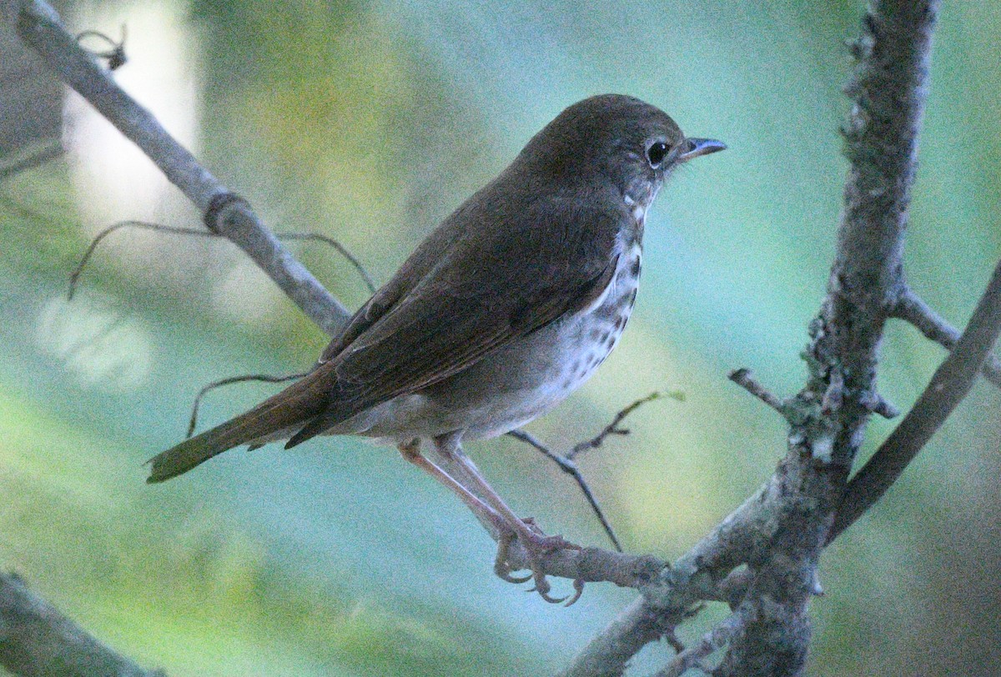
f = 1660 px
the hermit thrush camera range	399 mm
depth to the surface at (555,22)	382 mm
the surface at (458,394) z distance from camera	401 mm
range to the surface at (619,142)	432 mm
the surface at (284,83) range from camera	430 mm
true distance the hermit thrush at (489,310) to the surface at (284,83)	85 mm
